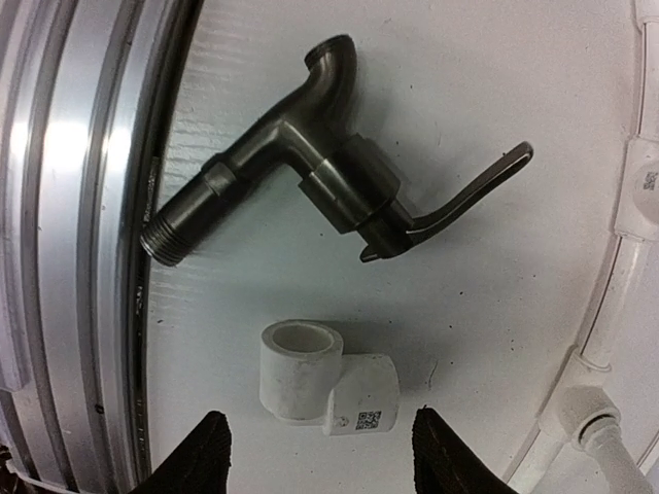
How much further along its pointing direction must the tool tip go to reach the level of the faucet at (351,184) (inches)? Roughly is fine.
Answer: 2 in.
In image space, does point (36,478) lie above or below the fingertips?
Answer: Below.
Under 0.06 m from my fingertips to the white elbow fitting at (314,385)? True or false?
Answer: True.
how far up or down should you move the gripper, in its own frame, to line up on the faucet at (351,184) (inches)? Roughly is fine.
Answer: Up by 2 in.
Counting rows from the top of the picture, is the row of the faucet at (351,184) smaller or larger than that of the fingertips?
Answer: Smaller.
